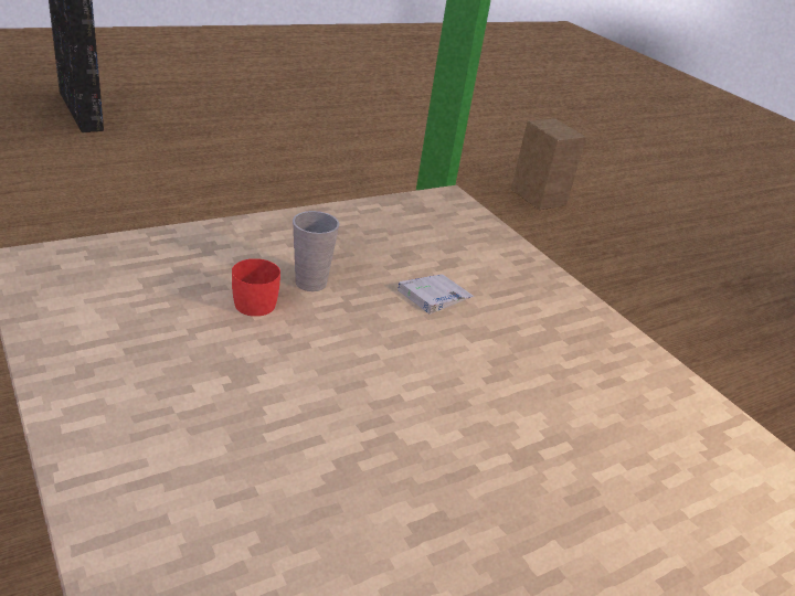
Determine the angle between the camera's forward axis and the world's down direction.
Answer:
about 56°
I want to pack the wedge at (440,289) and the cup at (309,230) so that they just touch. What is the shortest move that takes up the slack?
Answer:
about 109 mm
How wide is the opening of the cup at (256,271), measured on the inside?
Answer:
about 66 mm
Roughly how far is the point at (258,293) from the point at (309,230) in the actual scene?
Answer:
about 148 mm
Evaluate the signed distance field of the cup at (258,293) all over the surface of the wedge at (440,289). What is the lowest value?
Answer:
about 192 mm
